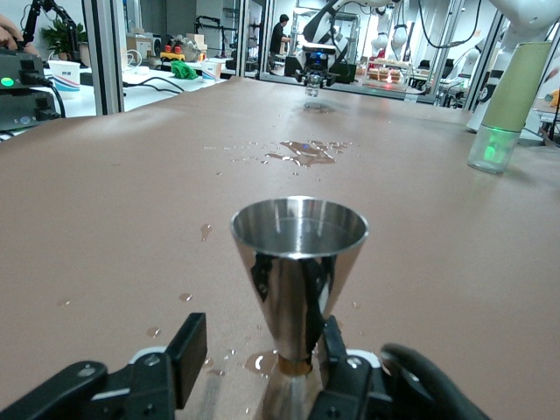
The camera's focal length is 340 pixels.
how far is the steel cup at pixel [299, 263] from the point at [211, 131] in real life
Measure in cm. No need to be exact.
=> 63
Compare the depth of the steel cup at pixel [299, 263] and the point at [481, 323]; which is closer to the camera?
=> steel cup at pixel [299, 263]
Work out how far the point at [211, 131] is from the camera's viewpoint. Measure in cm. No need to be exact.
=> 69
